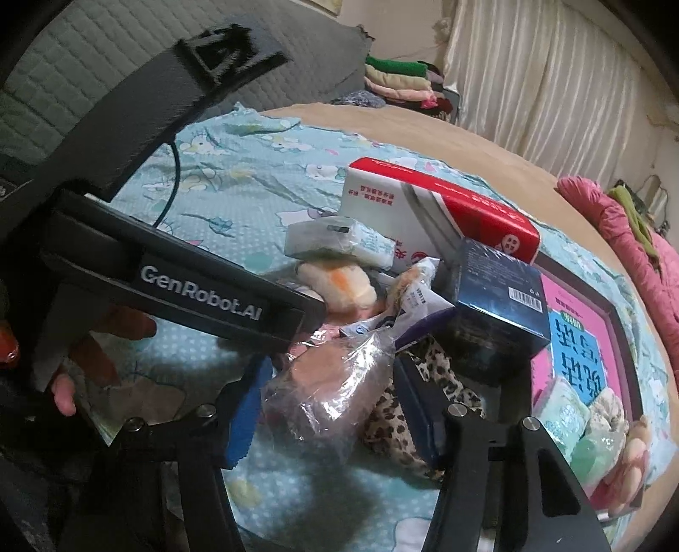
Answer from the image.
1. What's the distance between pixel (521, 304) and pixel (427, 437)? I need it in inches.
4.7 inches
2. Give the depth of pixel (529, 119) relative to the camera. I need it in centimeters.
162.6 centimeters
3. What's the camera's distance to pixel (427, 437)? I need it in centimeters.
6.8 centimeters
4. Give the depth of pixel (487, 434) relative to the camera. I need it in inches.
2.4 inches
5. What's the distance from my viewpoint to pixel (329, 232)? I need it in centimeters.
15.7 centimeters
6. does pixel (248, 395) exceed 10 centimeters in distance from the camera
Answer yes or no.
No
